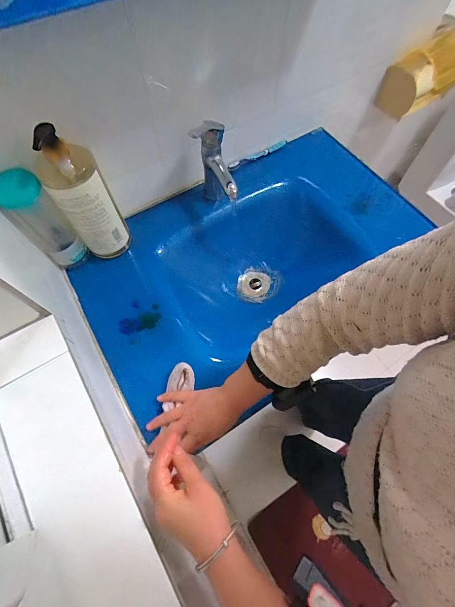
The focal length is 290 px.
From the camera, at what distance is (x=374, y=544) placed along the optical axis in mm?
315

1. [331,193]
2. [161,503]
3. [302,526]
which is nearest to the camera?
[161,503]

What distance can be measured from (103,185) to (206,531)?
0.526 m

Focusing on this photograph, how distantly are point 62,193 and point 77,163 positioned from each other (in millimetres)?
54

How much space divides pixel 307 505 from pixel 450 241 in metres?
1.169

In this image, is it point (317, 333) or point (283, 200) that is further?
point (283, 200)

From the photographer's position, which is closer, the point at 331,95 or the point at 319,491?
the point at 331,95

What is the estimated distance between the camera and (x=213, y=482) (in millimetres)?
1117

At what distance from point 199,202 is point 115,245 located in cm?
24.1

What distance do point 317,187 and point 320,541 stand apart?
3.968 feet

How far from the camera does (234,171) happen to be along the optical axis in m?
0.737

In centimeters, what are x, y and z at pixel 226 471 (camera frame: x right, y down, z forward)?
(-0.4, 66.0, 112.4)

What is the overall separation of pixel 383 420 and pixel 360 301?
0.570 feet

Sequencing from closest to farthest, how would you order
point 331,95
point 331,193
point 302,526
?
point 331,193
point 331,95
point 302,526

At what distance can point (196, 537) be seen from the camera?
0.970ft

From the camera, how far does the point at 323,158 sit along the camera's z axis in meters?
0.783

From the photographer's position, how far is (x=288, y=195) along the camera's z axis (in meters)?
0.758

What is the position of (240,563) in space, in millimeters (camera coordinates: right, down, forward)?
(13, 258, 283)

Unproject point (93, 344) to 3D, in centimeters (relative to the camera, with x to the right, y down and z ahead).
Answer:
(-25.3, 7.7, 53.9)

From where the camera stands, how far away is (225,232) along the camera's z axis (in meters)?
0.752

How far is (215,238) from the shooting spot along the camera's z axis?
0.746 meters

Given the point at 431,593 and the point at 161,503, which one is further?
the point at 161,503

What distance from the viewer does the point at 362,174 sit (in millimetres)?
750
